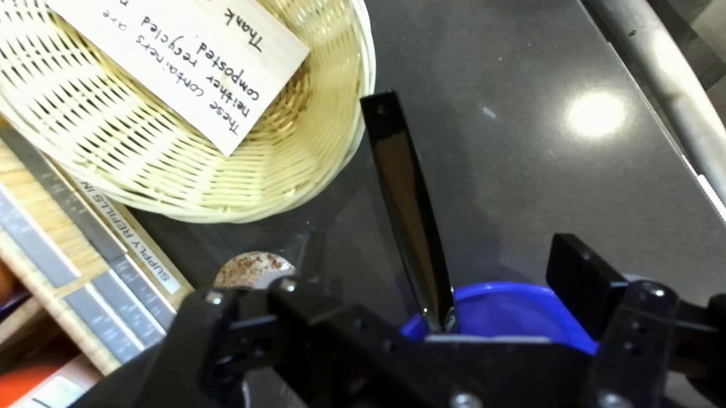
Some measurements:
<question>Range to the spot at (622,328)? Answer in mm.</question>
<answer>~87 mm</answer>
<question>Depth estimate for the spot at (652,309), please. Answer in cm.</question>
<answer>~10 cm</answer>
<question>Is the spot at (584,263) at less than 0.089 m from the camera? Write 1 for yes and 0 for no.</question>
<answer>0</answer>
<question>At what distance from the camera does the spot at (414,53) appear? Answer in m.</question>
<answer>~0.23 m</answer>
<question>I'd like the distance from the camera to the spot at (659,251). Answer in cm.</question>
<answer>~24 cm</answer>
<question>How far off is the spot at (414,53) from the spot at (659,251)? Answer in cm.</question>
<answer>~18 cm</answer>
